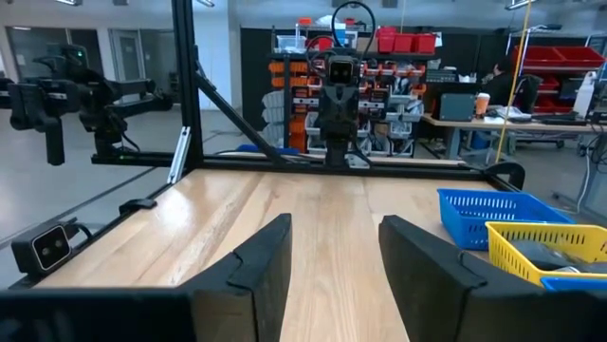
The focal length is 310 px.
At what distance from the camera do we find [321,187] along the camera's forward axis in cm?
67.8

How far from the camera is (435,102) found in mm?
2082

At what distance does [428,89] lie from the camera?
2077 millimetres

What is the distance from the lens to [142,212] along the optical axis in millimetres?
542

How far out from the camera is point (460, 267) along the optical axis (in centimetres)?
6.6

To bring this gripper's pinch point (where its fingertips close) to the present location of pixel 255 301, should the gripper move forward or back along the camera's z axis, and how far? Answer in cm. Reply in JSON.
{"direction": "back", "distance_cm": 5.0}

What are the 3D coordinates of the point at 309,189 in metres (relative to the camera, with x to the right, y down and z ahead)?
(0.012, 0.037, 0.664)

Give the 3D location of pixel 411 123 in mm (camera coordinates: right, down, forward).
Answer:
(738, -339, 2115)

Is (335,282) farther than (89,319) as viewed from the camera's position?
Yes

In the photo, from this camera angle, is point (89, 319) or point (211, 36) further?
point (211, 36)

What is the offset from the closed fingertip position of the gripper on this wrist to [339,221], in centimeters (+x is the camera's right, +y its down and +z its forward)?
(4.9, 6.6, 41.6)

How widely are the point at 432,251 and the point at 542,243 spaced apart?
421 mm

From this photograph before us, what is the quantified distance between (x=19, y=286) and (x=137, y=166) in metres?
0.466

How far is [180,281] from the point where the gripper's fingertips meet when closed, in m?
0.326

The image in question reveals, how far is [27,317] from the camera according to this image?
3.6 cm

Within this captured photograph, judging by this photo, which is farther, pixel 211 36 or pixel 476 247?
pixel 211 36

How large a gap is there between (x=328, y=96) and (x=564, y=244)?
1.368 ft

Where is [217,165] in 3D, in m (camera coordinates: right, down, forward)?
(-0.218, -0.016, 0.777)

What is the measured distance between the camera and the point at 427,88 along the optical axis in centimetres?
207.7

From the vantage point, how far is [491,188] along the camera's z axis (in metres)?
0.681

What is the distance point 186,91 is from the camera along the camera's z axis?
0.718m

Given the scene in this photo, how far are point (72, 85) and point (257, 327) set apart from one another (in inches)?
30.26

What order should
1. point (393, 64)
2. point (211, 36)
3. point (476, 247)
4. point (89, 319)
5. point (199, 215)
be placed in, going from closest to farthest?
point (89, 319) → point (476, 247) → point (199, 215) → point (393, 64) → point (211, 36)

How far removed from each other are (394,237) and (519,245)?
393 millimetres

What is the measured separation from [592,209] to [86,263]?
123.30 inches

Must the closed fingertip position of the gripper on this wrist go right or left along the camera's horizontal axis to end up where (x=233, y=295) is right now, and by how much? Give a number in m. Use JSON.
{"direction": "left", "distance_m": 0.022}

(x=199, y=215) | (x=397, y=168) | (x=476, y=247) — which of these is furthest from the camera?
(x=397, y=168)
